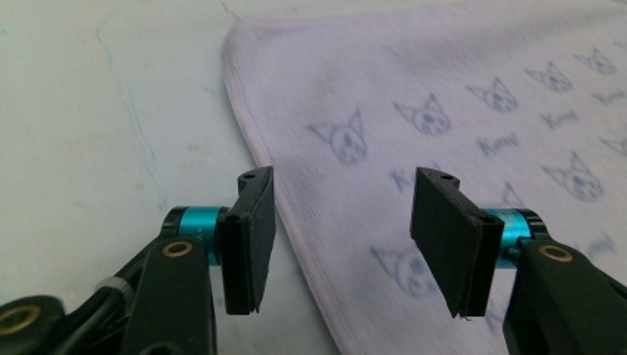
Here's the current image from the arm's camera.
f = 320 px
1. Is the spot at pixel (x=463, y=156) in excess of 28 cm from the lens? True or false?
False.
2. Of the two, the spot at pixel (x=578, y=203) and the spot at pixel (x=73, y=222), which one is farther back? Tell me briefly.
I think the spot at pixel (x=578, y=203).
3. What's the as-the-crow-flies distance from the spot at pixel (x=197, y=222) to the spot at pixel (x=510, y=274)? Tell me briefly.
Somewhere around 10.9 cm.
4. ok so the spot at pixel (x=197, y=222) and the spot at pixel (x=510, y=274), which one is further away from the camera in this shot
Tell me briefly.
That's the spot at pixel (x=510, y=274).
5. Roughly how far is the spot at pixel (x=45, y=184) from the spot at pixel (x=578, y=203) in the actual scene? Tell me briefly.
The distance is about 23.4 cm.
